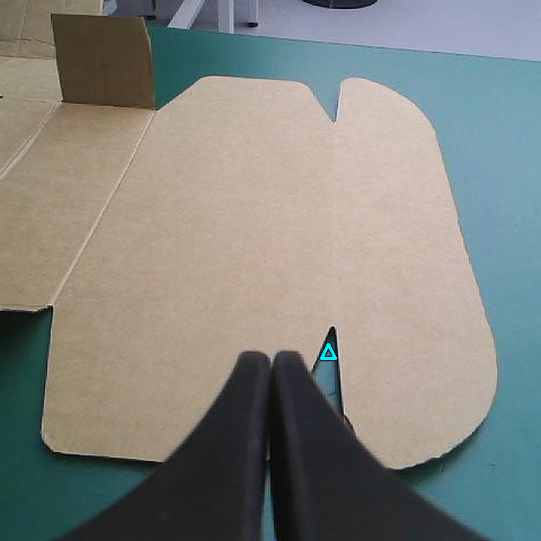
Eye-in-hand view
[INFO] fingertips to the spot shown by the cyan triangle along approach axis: 18.8 cm
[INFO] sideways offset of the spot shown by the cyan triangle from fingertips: right 3.7 cm
